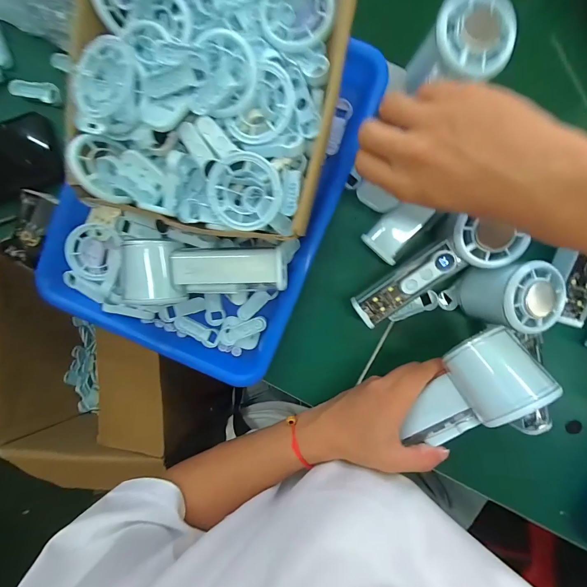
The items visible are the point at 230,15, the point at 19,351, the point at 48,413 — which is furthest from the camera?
the point at 48,413

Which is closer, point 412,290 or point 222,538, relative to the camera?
point 222,538

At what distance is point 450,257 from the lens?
0.263 meters

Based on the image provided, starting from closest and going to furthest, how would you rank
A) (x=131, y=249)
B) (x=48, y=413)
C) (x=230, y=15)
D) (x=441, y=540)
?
(x=441, y=540) → (x=230, y=15) → (x=131, y=249) → (x=48, y=413)

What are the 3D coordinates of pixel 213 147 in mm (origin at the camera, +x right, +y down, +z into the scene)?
(-62, -113, 239)

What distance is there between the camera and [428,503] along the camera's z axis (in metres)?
0.241

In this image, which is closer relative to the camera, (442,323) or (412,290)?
(412,290)

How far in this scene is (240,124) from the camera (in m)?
0.242

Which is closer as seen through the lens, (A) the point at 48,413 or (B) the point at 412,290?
(B) the point at 412,290

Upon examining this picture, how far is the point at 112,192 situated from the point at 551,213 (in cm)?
29.6

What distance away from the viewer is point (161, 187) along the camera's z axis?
0.255 meters

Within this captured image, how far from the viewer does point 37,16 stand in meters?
0.291

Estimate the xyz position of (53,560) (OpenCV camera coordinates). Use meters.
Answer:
(-0.172, 0.192, 0.221)

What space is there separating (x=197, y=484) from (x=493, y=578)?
9.19 inches

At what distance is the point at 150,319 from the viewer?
323 mm

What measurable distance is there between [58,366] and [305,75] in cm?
82.5

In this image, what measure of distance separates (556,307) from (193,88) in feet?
1.083

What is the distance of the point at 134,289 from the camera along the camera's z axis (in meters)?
0.285

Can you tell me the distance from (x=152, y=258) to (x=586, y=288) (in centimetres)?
38.5

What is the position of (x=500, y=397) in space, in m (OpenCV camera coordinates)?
(0.150, 0.076, 0.223)

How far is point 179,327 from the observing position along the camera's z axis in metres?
0.325

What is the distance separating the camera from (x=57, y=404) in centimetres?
72.5

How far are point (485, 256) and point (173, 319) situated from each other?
0.300 m
